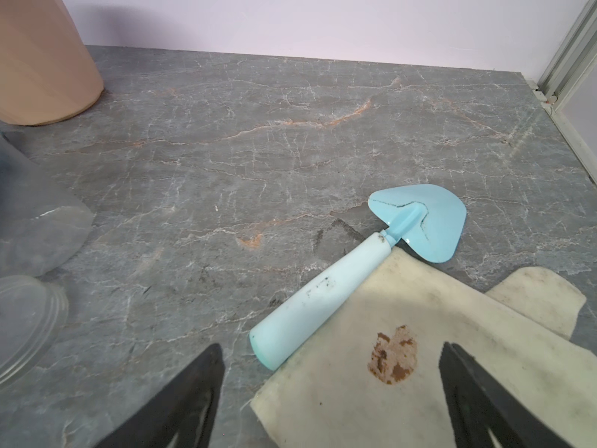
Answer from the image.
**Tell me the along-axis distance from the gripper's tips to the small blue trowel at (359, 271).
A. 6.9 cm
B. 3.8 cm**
A

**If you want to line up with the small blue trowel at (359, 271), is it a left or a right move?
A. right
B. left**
A

